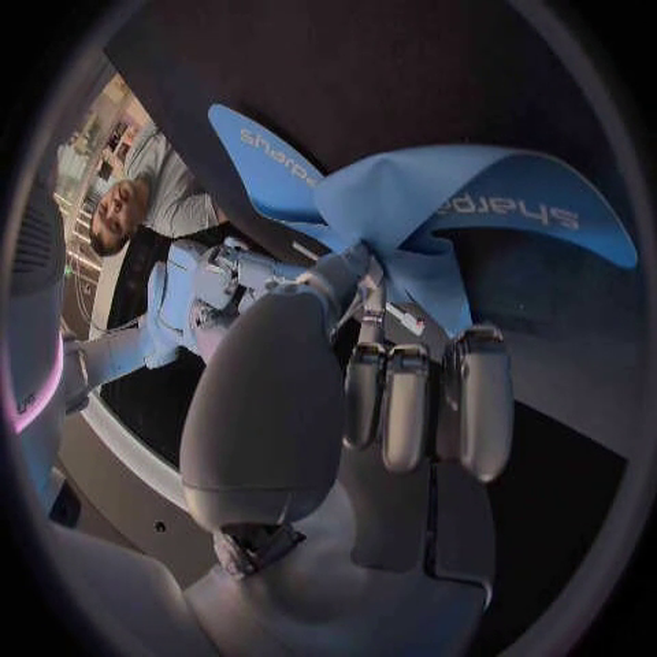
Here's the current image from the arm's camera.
> Tell me how far into the scene the spot at pixel (390,136) sits, measured from the camera. (in centimetres)
Around 6.1 cm.
> In this picture, how far from the camera is the spot at pixel (390,237) in centimetres?
Around 10.2 cm.
> distance from the spot at pixel (390,136) to the spot at pixel (390,237) in centimetres?
Around 4.9 cm.
